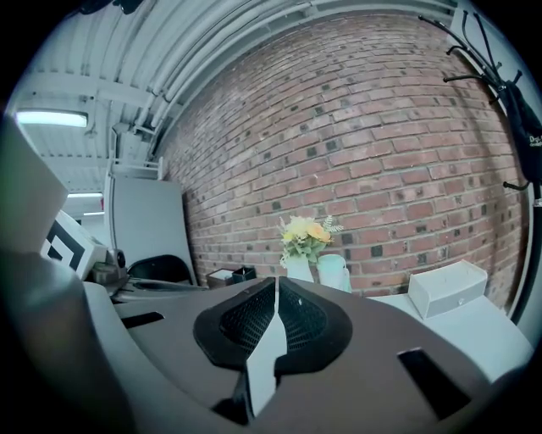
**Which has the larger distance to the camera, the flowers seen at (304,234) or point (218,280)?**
Point (218,280).

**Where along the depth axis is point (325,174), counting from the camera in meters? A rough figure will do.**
0.44 m.

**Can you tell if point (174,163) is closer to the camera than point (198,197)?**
No.

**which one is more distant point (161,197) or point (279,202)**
Point (161,197).

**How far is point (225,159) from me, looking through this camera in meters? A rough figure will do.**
0.69 m.

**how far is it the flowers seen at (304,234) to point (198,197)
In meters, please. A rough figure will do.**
0.84 m.

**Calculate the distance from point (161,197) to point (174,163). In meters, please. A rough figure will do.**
0.64 m.

